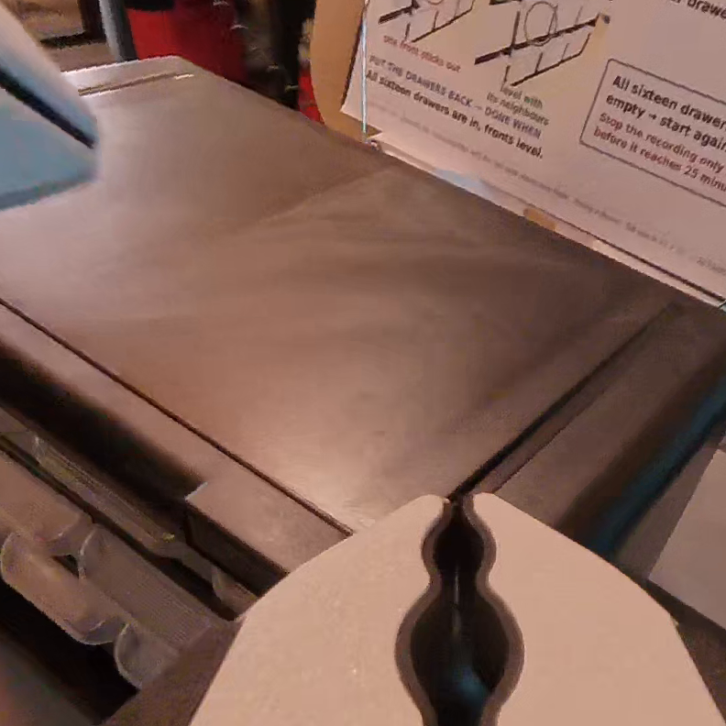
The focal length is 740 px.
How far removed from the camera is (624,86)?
349 millimetres

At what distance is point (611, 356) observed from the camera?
196mm

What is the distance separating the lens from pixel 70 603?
257 mm

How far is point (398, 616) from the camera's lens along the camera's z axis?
0.092 meters

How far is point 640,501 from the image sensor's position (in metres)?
0.161

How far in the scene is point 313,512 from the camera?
0.470 feet

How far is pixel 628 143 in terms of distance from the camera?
0.350 meters

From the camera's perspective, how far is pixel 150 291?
201 millimetres
